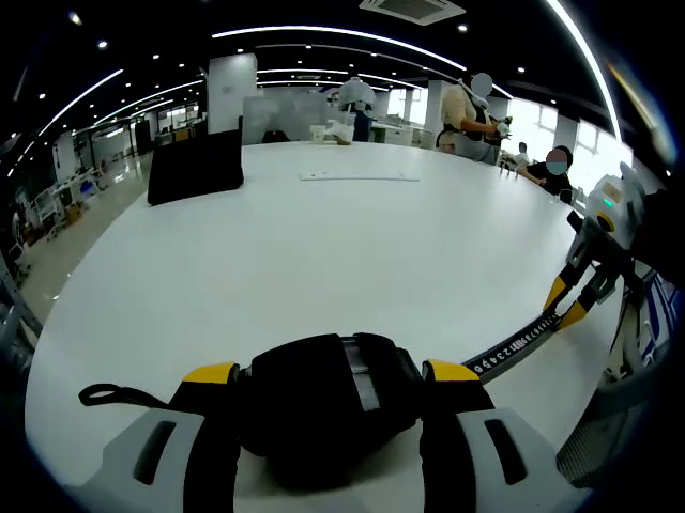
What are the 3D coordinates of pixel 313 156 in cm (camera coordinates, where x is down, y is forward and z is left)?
(-31.9, 66.6, 7.2)

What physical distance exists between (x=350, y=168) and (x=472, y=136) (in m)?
1.115

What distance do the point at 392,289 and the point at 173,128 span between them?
599.0 centimetres

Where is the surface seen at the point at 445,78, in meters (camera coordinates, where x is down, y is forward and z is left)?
(-4.523, 3.839, -2.785)

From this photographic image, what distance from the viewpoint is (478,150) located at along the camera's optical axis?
1128 mm

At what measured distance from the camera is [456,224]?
358 millimetres

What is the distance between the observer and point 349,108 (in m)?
2.231

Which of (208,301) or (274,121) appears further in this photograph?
(274,121)

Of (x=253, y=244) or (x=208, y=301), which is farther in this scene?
(x=253, y=244)

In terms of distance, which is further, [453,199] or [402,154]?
[402,154]

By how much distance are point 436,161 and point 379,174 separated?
0.443m

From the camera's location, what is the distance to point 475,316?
0.646 ft

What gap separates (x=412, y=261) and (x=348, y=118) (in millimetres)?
792

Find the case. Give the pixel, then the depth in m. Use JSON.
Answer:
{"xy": [326, 401], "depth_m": 0.063}

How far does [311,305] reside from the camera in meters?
0.204

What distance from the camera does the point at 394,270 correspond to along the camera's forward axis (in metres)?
0.249

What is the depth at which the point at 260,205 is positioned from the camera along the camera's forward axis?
36.4 centimetres

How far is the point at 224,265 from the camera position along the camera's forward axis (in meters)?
0.239
